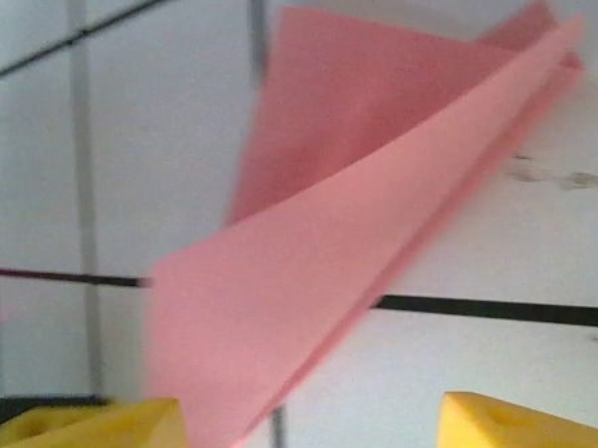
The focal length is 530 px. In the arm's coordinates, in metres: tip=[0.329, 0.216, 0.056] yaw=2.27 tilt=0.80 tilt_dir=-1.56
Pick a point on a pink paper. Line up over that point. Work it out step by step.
Pink paper: at (384, 122)
Spot straight below the gripper: (423, 369)
Error right in the picture: about -0.007 m
Error up in the picture: about 0.061 m
Picture right, in the arm's axes = (cos(yaw), sin(yaw)) = (cos(2.27), sin(2.27)) = (-0.644, 0.765)
Picture up, in the arm's axes = (-sin(yaw), cos(yaw)) = (-0.765, -0.644)
Move = error right * picture right + error up * picture up = -0.007 * (-0.644, 0.765) + 0.061 * (-0.765, -0.644) = (-0.042, -0.045) m
Target = tip + move = (0.329, 0.216) + (-0.042, -0.045) = (0.287, 0.171) m
Distance to move = sqrt((-0.042)^2 + (-0.045)^2) = 0.062 m
Lined up before the move (within 0.02 m)? 0.062 >= 0.02, so no
